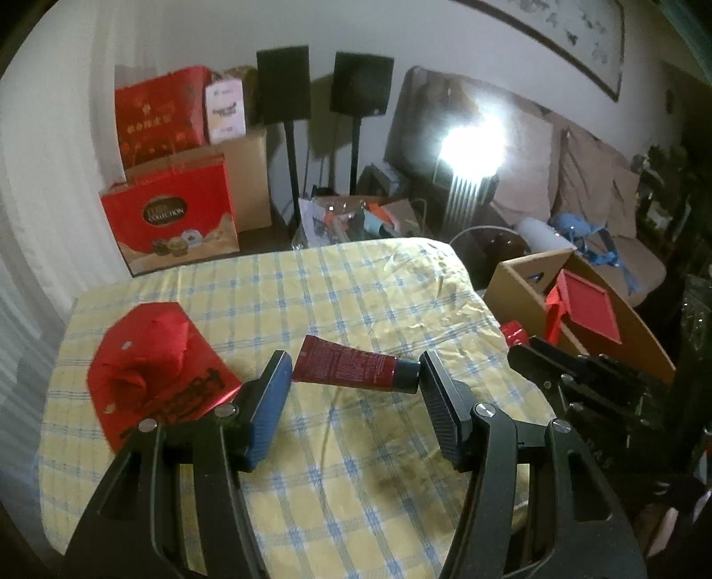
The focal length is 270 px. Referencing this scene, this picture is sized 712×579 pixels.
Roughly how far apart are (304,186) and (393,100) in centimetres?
50.4

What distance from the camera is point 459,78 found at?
28.45 inches

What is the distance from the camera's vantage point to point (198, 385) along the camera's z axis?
0.663 feet

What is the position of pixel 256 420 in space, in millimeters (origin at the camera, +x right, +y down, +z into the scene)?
(-30, 41, 72)

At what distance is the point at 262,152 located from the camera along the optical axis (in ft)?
1.919

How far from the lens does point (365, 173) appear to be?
1.059 m

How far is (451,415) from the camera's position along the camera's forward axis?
2.87 inches

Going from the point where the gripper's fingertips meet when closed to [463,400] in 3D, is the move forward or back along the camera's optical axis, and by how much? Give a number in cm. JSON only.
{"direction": "back", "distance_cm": 5.1}

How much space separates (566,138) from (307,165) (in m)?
1.189

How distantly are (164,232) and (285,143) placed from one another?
577 mm

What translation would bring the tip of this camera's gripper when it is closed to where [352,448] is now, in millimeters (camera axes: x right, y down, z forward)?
(-1, 94, 61)

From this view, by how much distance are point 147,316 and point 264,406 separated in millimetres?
255

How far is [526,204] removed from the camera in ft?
2.718

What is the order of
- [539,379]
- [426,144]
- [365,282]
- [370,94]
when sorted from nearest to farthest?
[539,379] < [365,282] < [370,94] < [426,144]

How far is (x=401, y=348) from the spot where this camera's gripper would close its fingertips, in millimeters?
146

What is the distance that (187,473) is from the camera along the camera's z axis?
0.159 meters

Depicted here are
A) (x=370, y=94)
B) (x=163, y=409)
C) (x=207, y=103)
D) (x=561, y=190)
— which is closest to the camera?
(x=163, y=409)

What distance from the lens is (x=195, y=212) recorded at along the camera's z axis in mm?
529

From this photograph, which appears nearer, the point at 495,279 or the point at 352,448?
the point at 352,448

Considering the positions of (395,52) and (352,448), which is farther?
(395,52)

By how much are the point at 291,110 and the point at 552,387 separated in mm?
767

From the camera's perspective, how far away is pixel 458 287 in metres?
0.329

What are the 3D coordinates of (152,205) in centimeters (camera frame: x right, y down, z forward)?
(-44.8, -17.9, 47.0)

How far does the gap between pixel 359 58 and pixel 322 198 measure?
468 millimetres

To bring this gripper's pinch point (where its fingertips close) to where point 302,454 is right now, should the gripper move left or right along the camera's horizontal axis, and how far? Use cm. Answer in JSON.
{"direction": "left", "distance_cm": 4.0}

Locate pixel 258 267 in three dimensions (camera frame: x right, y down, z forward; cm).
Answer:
(-12.4, -2.5, 34.1)

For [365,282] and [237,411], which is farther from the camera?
[365,282]
